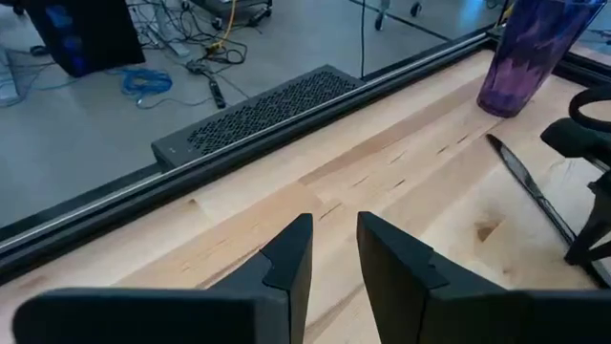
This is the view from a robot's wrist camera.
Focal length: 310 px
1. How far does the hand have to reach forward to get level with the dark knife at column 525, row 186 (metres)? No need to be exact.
Approximately 0.23m
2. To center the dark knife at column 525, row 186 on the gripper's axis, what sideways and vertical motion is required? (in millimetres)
241mm right and 79mm down
